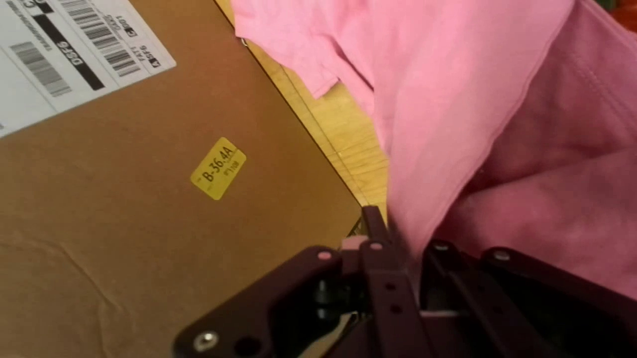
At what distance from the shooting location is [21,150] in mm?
195

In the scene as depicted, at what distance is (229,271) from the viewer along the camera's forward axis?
0.829ft

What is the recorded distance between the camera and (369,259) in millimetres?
118

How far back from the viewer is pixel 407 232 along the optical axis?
147 millimetres

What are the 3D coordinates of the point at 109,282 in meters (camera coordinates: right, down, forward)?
(-0.117, 0.056, 0.203)

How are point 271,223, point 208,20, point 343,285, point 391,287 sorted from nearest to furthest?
point 391,287 → point 343,285 → point 271,223 → point 208,20

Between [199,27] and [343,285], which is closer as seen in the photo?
[343,285]

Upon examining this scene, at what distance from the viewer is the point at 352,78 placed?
28.3 centimetres

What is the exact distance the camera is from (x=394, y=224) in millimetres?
164

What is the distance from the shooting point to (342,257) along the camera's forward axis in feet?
0.417

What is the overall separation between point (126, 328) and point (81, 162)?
9.8 cm

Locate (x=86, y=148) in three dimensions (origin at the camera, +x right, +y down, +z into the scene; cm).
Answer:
(-13.8, -1.9, 21.6)

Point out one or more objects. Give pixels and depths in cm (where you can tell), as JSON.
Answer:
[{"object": "cardboard box", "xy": [164, 209], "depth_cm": 23.5}, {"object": "pink shirt", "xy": [447, 99]}]

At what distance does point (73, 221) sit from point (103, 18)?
142 mm

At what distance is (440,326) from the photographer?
3.60 inches

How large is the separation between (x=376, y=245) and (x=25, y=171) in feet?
0.621

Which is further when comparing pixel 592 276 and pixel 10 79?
pixel 10 79

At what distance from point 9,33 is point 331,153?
24.5cm
